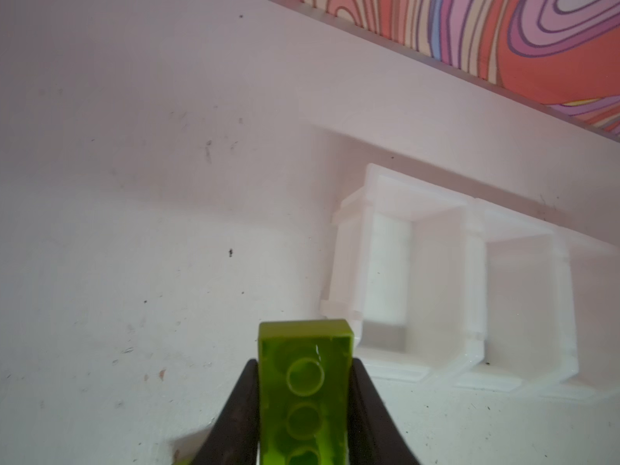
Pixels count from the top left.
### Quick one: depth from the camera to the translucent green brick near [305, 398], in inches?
Maybe 3.2 in.

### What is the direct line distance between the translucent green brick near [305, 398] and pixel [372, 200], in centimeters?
About 17.6 cm, straight-line.

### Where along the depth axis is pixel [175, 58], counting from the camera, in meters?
The depth is 0.274 m.

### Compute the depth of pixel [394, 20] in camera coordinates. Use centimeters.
I'd estimate 37.9 cm.

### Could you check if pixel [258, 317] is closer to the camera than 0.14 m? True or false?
false

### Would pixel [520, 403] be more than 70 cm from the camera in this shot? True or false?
false

